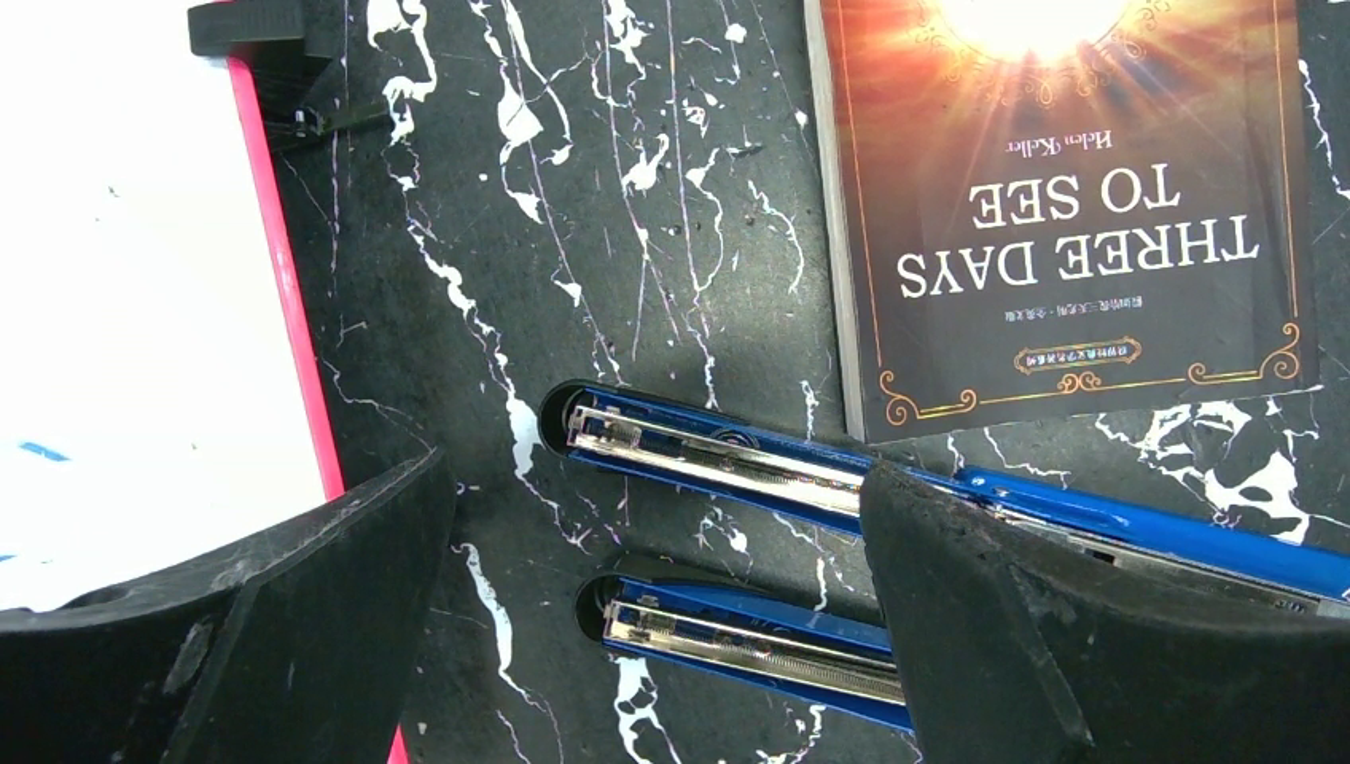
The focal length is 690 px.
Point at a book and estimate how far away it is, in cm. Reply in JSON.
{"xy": [1061, 136], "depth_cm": 21.1}
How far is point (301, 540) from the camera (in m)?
0.095
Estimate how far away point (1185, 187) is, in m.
0.210
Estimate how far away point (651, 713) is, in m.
0.247
